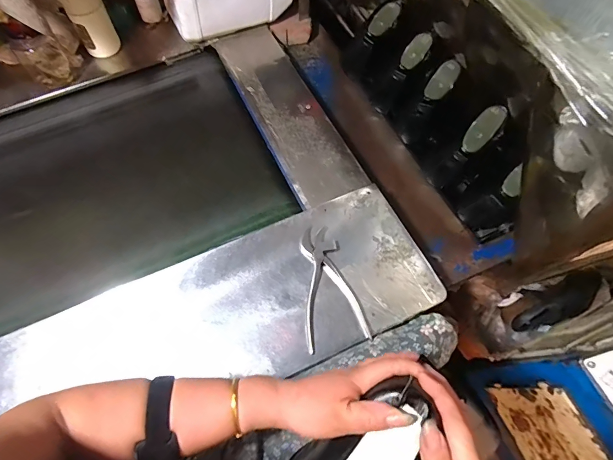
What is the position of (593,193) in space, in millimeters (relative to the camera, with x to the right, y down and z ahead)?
(345, -46, 469)

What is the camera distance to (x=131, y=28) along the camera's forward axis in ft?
2.74

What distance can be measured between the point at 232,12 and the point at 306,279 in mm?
616

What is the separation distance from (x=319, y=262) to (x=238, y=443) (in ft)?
0.88

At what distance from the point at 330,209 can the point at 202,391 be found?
35.6 centimetres

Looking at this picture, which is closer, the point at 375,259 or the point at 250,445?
the point at 250,445

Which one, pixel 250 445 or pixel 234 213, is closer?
pixel 250 445

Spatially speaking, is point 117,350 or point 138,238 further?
point 138,238

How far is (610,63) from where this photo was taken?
0.36 meters

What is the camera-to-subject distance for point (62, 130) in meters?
0.73

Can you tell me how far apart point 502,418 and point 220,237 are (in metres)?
0.86

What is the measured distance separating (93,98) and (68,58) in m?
0.10

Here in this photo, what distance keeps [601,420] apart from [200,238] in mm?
763

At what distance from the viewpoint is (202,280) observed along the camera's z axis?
22.51 inches

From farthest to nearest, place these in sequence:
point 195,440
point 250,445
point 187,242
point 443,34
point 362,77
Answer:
point 362,77
point 443,34
point 187,242
point 250,445
point 195,440

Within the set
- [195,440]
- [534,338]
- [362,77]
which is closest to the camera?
[195,440]

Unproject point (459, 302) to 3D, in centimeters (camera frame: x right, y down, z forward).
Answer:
(40.5, 19.1, 102.9)

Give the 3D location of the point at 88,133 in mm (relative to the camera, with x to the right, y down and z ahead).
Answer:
(-456, -203, 736)

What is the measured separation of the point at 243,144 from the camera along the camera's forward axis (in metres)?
0.70

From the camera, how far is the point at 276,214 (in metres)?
0.65

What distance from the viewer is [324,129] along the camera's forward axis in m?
0.71

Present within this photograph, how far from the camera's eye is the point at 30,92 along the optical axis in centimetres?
71.4

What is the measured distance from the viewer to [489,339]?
988 mm
